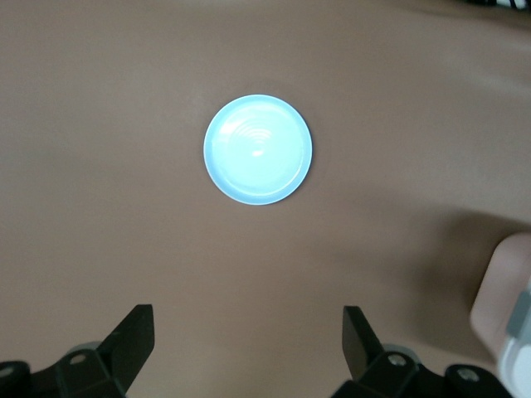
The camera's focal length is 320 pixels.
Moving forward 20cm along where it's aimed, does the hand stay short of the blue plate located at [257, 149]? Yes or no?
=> Yes.
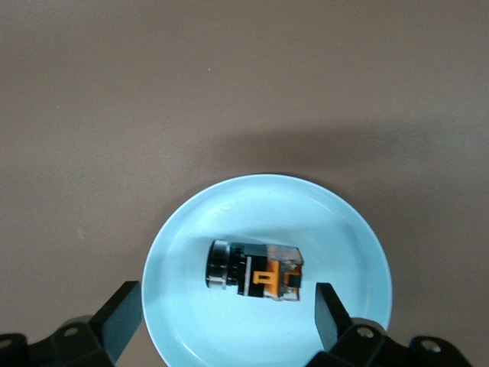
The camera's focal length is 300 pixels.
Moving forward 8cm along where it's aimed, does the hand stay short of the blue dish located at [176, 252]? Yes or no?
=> No.
